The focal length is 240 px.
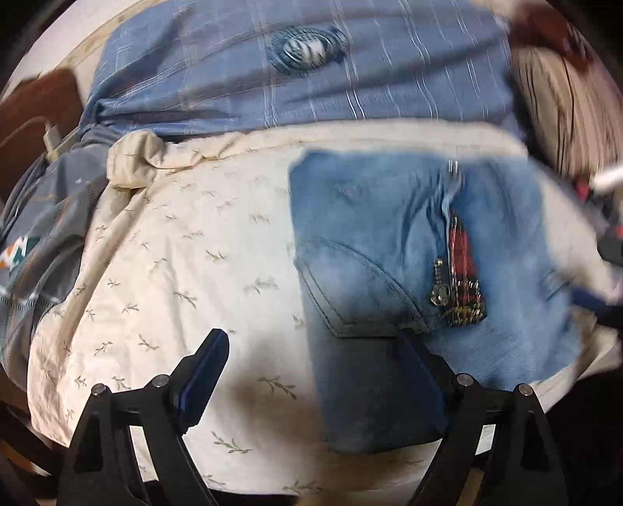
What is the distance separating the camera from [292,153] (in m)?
0.302

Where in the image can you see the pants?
(389, 253)

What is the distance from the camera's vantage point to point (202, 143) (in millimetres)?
343

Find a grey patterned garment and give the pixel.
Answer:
(35, 241)

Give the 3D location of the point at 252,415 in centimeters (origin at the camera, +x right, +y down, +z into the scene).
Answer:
(-3.6, 9.2, 12.4)

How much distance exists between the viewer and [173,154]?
32.7 centimetres

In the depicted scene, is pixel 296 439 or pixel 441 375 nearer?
pixel 441 375

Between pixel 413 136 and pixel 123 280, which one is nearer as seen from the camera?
pixel 123 280

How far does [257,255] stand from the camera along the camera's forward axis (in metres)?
0.193

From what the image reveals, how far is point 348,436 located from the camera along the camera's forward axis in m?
0.101

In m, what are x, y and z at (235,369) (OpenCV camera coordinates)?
(-0.049, 0.067, 0.141)

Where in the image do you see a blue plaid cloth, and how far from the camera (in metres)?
(234, 78), 0.304 metres

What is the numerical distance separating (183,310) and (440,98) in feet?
1.786

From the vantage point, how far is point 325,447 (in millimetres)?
112

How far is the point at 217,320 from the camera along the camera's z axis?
16.2 cm

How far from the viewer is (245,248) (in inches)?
7.82

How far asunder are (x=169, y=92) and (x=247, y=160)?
236mm

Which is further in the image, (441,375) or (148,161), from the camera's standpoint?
(148,161)

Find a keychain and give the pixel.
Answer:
[460,288]

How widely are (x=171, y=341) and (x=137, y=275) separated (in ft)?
0.299

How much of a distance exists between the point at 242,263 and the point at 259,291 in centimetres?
3.3

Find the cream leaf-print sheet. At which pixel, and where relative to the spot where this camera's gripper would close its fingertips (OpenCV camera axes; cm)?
[175,273], offset (-12.0, -3.0, 5.9)
